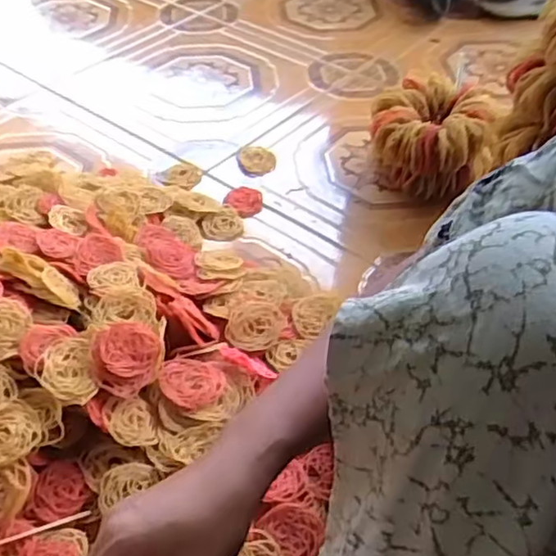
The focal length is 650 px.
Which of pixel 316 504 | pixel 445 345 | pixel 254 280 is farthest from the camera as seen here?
pixel 254 280

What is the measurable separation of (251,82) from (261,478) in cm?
95.9

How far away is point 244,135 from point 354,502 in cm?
86.9

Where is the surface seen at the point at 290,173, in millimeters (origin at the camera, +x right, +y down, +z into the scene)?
(19, -160, 986)

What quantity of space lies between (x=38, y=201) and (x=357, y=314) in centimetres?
65.9

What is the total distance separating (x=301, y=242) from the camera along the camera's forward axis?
880mm

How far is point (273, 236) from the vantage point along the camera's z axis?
34.78 inches

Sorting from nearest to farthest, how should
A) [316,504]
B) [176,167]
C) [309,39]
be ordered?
[316,504] → [176,167] → [309,39]

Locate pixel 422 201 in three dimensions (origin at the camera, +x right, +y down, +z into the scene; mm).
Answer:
(209, -110, 934)

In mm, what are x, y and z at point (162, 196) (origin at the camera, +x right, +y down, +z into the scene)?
(-161, -113, 901)

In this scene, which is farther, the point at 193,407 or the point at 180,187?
the point at 180,187

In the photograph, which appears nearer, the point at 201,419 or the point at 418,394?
the point at 418,394

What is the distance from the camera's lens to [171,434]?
62.1 cm

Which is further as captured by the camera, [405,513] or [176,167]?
[176,167]

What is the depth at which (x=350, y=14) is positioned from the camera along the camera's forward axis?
1.374 metres

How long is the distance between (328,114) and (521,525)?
0.964m

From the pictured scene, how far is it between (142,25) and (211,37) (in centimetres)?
15.7

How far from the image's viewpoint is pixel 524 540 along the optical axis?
224mm

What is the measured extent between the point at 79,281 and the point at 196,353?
151mm

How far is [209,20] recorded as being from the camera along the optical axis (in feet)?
4.469

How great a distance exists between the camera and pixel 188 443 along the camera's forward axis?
24.04 inches

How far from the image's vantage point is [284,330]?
0.745 metres

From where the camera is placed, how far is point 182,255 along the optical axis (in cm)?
79.9
